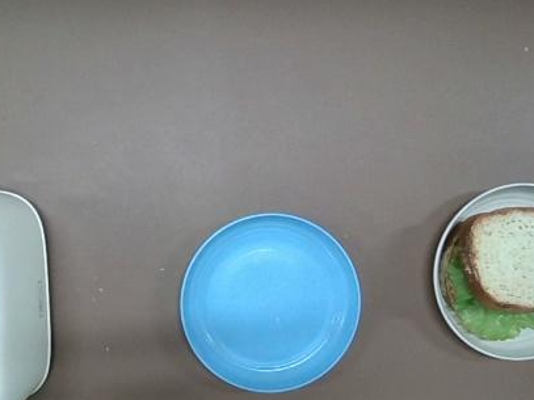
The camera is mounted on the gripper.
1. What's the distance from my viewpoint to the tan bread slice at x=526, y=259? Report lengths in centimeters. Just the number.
51.4
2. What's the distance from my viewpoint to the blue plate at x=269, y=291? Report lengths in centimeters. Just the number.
57.7
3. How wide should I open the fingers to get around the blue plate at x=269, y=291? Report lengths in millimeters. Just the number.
199
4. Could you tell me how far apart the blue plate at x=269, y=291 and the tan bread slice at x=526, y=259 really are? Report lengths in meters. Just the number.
0.265
